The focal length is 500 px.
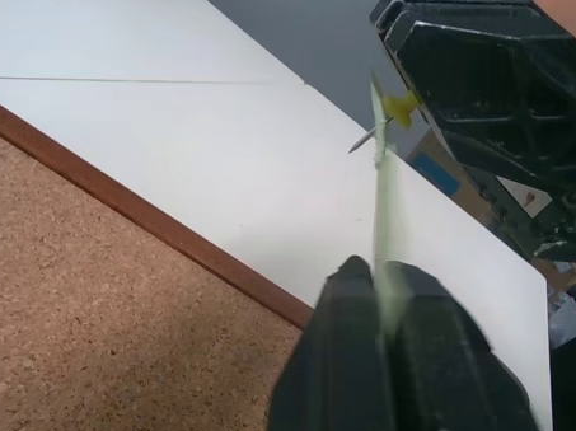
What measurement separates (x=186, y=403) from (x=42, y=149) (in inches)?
5.57

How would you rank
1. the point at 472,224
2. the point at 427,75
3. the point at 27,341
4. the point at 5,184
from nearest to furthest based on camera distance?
the point at 427,75 < the point at 27,341 < the point at 5,184 < the point at 472,224

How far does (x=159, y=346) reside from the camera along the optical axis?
0.192 m

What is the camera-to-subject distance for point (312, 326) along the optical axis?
2.88 inches

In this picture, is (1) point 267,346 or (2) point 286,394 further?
(1) point 267,346

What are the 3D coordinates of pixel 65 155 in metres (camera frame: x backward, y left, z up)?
(-0.249, 0.105, 0.028)

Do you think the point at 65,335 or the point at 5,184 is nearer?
the point at 65,335

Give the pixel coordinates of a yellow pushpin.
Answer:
(398, 106)

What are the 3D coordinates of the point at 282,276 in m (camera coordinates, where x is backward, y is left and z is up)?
(-0.300, 0.003, -0.037)

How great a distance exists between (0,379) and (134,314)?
54 millimetres

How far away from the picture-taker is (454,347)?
65 mm

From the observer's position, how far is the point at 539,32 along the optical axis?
91mm

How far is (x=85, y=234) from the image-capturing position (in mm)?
219

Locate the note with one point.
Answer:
(383,207)

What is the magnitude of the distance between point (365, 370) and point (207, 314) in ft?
0.551

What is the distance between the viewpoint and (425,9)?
8.5 cm

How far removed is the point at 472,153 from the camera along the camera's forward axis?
9.8 cm

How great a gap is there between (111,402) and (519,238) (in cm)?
13.6

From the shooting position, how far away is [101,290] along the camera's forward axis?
0.653 ft
